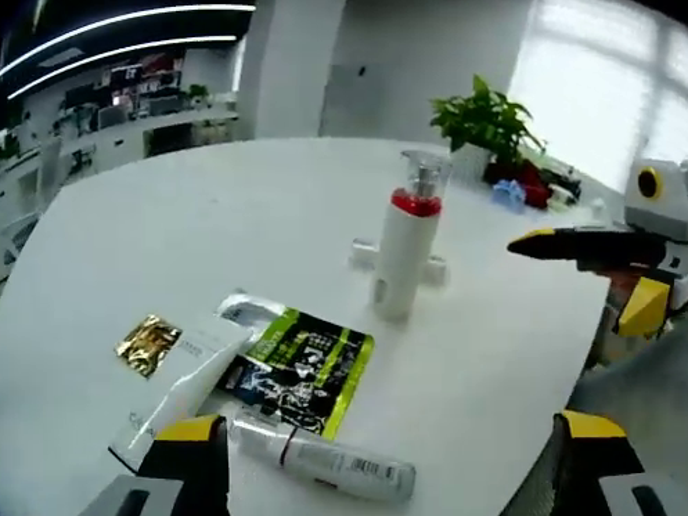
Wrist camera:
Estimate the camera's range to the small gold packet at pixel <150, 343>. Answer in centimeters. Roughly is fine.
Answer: 23 centimetres
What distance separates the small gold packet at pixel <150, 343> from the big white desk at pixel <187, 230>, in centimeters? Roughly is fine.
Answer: 23 centimetres
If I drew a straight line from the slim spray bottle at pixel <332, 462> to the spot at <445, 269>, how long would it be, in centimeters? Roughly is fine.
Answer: 27 centimetres
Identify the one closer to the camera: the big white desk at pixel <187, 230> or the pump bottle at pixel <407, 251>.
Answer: the pump bottle
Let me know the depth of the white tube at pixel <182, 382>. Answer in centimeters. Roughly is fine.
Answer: 18 centimetres
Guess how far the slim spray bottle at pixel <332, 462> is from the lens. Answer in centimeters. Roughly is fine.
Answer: 14 centimetres
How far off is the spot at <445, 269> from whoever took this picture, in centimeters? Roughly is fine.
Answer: 35 centimetres
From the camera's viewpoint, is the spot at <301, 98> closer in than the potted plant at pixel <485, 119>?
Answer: no
